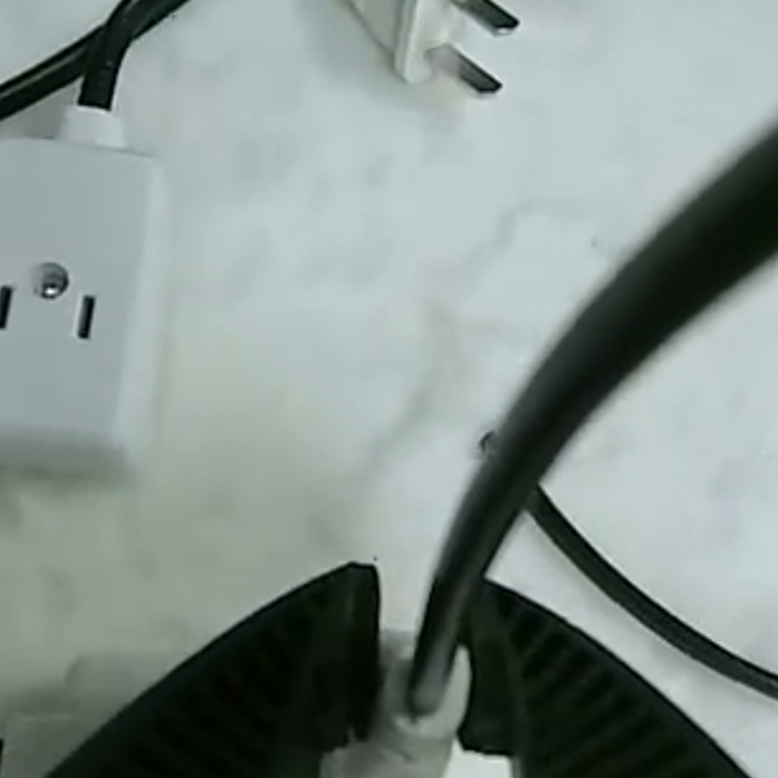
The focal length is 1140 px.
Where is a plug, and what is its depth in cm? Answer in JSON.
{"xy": [54, 334], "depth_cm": 16.8}
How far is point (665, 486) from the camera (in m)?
0.193
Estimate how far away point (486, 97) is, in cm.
21.6
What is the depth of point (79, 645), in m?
0.174
